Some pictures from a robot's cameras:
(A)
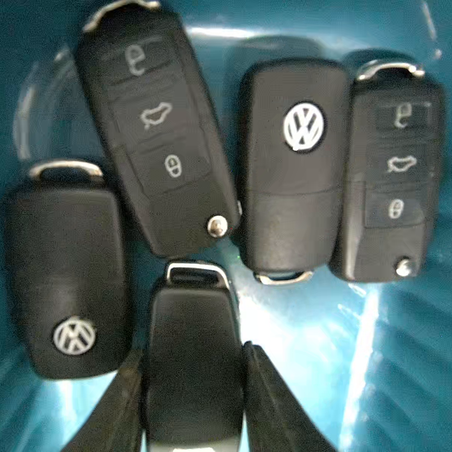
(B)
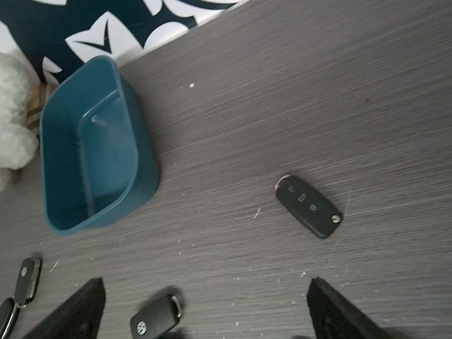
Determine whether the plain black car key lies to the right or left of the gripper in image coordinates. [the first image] right
